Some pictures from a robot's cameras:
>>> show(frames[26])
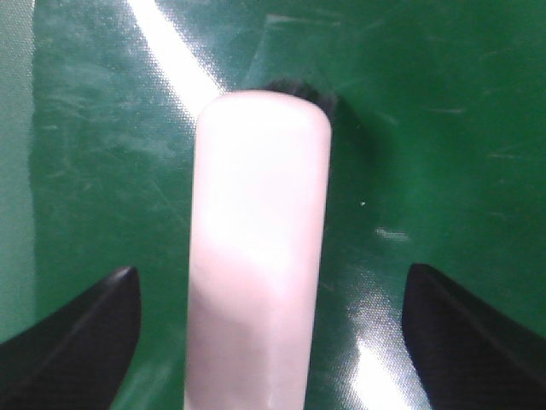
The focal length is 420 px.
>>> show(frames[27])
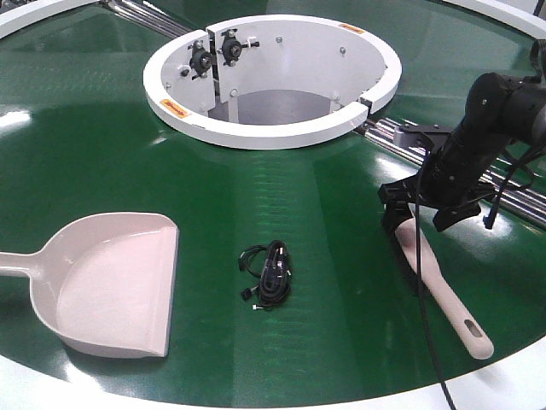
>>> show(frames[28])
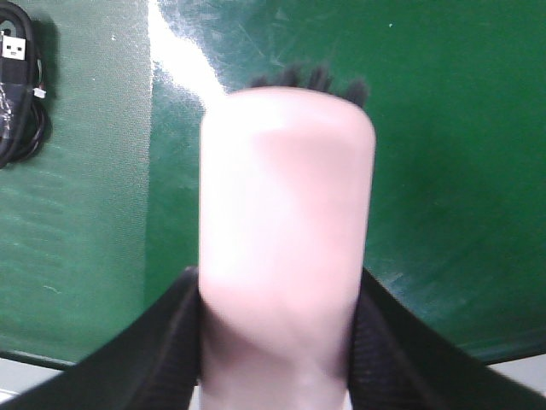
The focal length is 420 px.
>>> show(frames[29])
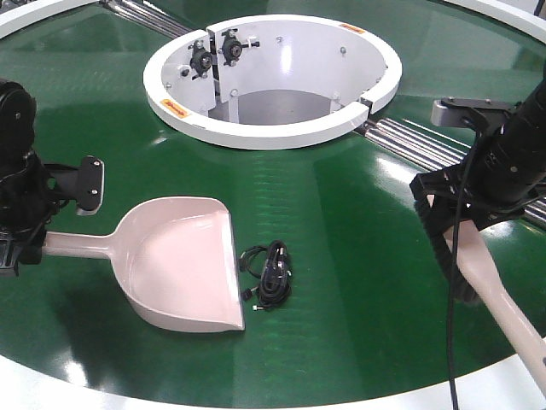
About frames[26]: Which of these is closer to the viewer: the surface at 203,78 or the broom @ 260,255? the broom @ 260,255
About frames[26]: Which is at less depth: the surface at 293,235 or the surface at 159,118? the surface at 293,235
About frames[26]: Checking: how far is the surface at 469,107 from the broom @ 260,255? around 9.9 centimetres
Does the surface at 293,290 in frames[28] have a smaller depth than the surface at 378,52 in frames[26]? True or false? true
